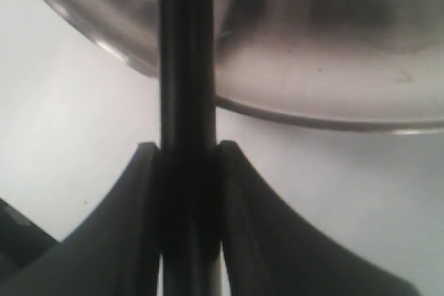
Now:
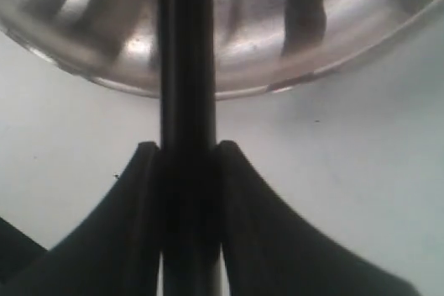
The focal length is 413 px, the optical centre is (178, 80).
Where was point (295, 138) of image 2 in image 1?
out of view
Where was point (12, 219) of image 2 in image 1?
hidden
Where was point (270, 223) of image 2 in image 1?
on the gripper
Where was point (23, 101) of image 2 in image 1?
hidden
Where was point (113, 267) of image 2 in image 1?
on the gripper
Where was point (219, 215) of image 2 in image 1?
on the gripper
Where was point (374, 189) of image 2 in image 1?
out of view
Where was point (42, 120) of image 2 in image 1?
hidden
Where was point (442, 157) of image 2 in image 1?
out of view
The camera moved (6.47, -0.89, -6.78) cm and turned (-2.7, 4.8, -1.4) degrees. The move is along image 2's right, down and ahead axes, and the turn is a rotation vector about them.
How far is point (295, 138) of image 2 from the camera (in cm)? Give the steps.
Match in image 1: out of view, so can't triangulate
Estimated depth ≈ 18.5 cm
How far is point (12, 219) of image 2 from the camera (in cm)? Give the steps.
Match in image 1: hidden, so can't triangulate
Estimated depth ≈ 24.4 cm
